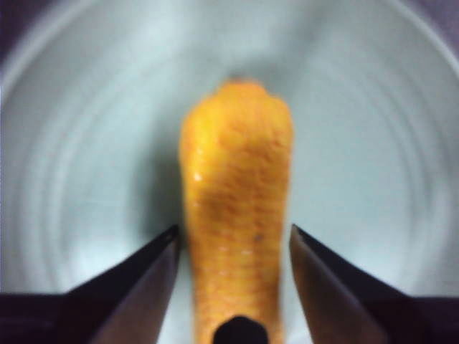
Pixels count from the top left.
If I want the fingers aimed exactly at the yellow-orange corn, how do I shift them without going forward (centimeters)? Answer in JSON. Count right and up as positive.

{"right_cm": 0.1, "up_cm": 2.2}

